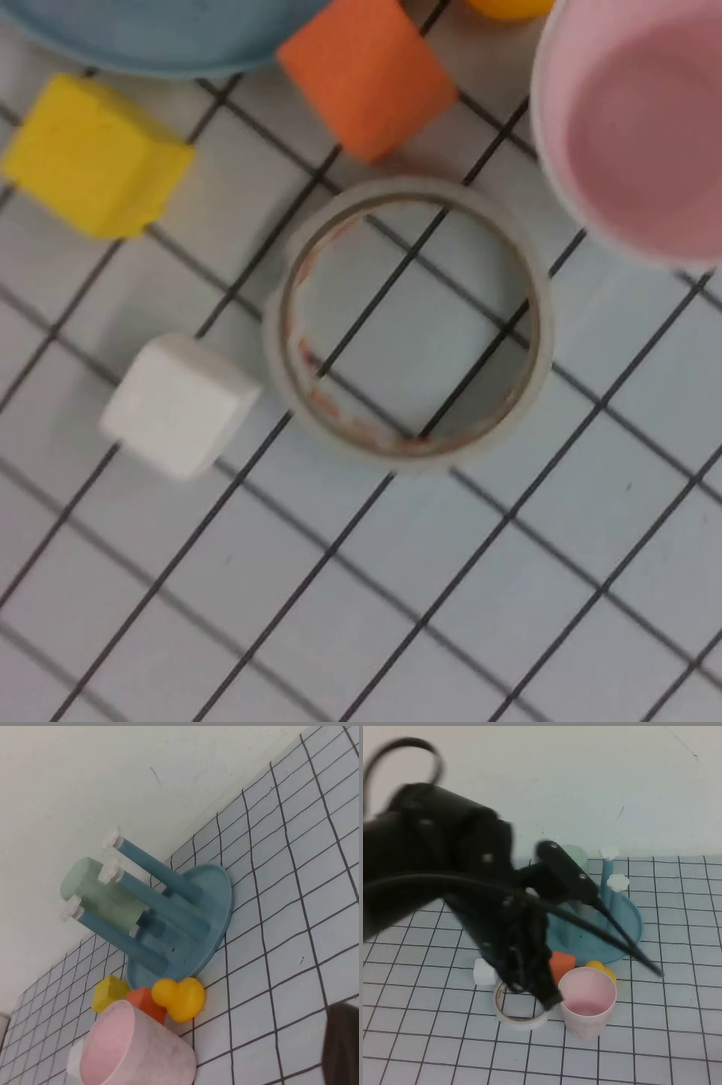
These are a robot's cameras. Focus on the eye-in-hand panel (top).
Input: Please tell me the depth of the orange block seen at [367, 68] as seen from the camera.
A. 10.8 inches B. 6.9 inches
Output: A.
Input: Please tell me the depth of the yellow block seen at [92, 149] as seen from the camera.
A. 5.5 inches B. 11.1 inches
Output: B.
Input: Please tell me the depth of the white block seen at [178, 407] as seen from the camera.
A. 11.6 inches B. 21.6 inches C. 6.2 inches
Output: A.
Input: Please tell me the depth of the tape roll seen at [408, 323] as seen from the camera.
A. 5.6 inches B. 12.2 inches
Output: B.
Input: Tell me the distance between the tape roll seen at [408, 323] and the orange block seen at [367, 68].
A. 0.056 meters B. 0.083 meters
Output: B.
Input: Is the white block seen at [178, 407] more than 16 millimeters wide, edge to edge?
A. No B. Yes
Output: B.
